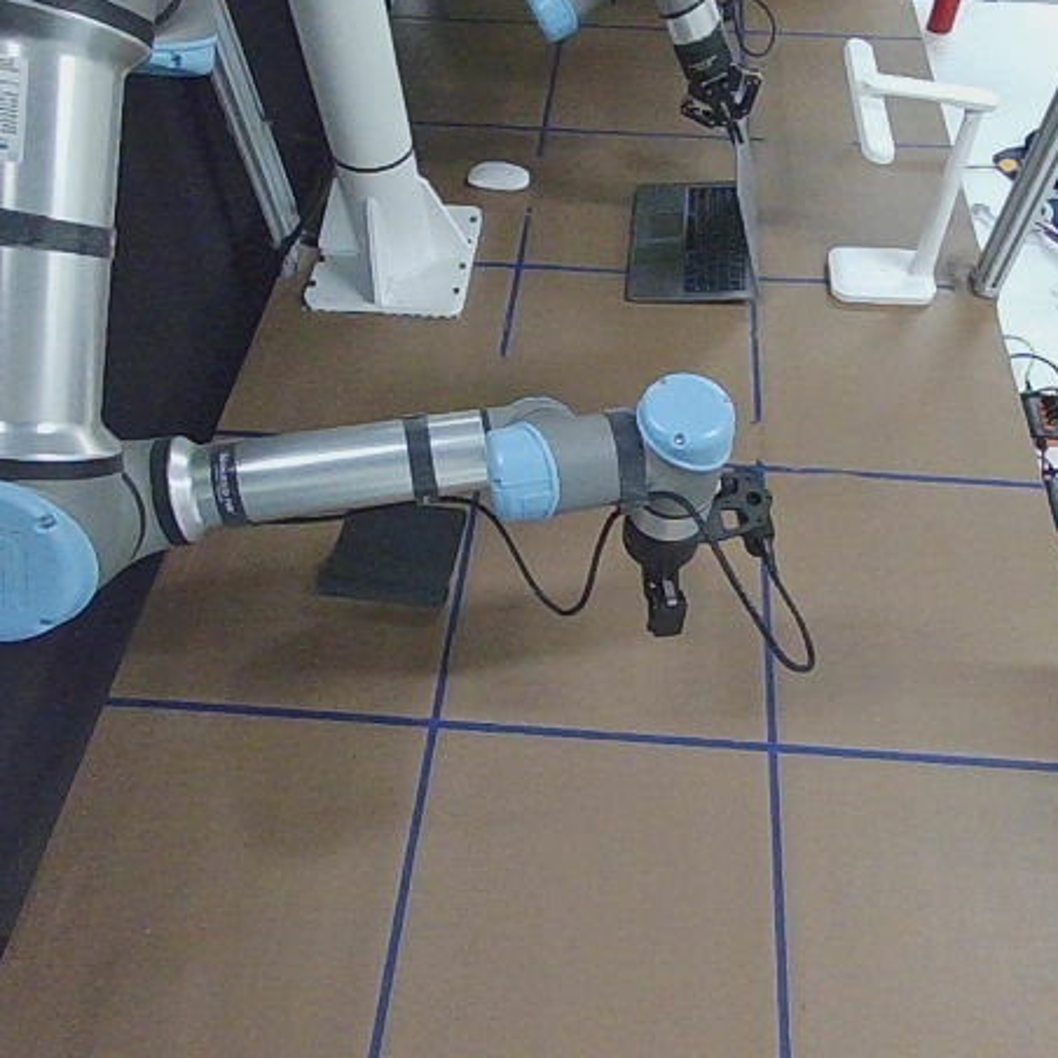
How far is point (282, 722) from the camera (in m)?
1.026
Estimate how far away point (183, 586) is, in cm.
112.4
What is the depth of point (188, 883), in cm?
92.6
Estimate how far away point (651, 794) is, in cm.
97.7
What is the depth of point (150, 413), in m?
1.274
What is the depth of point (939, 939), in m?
0.893
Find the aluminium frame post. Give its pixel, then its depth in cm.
(1019, 221), 131.5 cm
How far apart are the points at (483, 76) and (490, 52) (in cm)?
9.5
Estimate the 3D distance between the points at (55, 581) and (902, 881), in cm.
85.2
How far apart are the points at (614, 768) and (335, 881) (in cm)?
32.2
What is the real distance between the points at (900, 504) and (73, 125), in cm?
103.0
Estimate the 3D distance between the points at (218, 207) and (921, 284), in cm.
116.6
